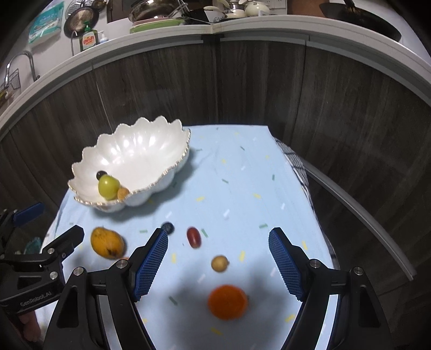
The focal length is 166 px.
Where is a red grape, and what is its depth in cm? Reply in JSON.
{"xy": [194, 237], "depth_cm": 22.5}
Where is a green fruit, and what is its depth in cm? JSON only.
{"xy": [108, 186], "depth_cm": 25.8}
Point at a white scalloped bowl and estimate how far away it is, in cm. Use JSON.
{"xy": [140, 145], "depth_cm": 39.1}
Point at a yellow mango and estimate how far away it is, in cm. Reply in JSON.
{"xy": [107, 242], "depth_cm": 19.5}
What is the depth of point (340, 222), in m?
0.378
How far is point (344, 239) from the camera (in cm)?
37.8
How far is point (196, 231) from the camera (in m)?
0.233
